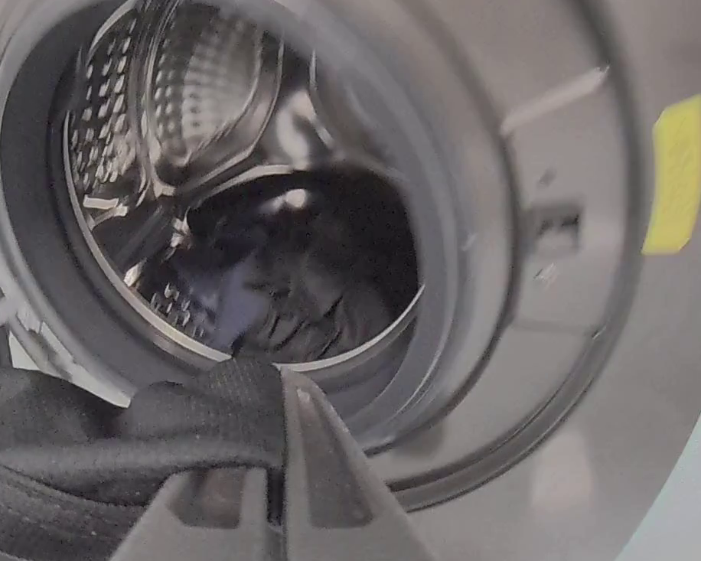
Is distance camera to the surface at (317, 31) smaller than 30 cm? yes
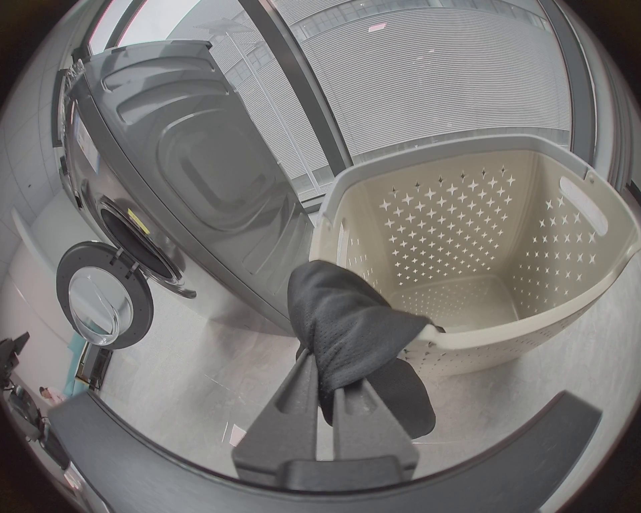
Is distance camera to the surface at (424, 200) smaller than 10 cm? no
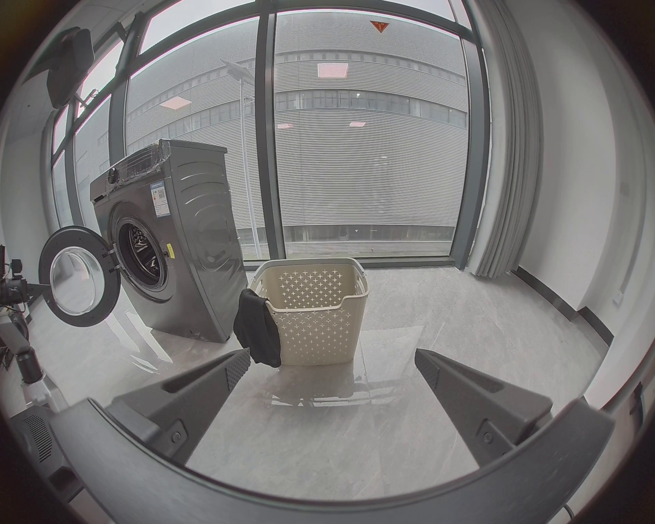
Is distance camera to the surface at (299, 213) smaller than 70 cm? no
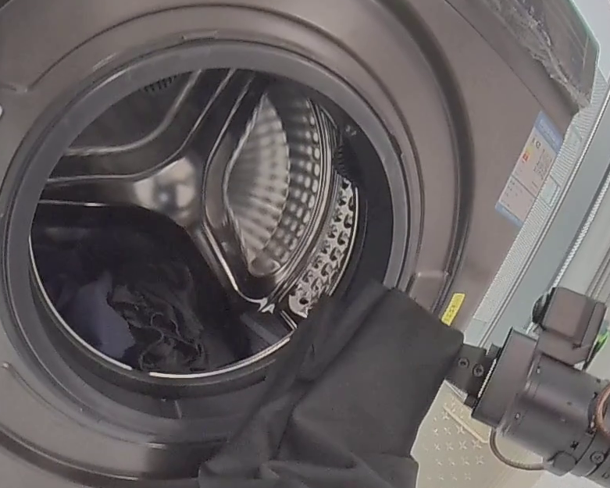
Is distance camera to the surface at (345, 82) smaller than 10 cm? no
